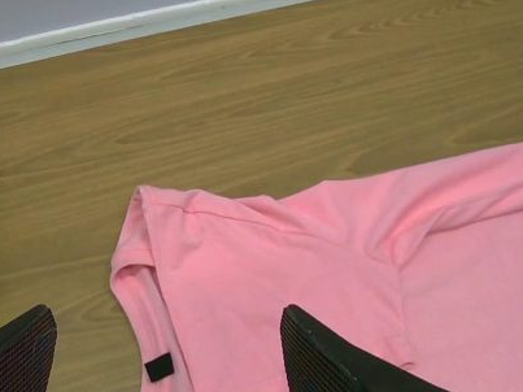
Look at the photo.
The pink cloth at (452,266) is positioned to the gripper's right.
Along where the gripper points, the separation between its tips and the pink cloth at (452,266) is 171 mm.
